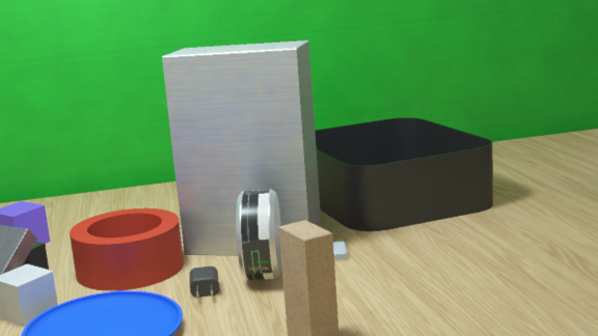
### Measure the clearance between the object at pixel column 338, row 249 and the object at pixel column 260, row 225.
Approx. 51 mm

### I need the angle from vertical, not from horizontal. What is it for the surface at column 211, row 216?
Approx. 0 deg

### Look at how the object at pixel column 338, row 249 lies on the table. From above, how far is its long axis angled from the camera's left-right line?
Approx. 88 deg

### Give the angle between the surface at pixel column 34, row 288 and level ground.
Approx. 90 deg

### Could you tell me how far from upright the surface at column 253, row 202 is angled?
Approx. 64 deg

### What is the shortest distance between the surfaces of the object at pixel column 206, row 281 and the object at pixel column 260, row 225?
Approx. 22 mm

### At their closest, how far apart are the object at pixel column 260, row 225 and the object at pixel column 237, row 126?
Approx. 7 mm

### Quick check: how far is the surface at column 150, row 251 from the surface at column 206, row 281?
Approx. 70 mm

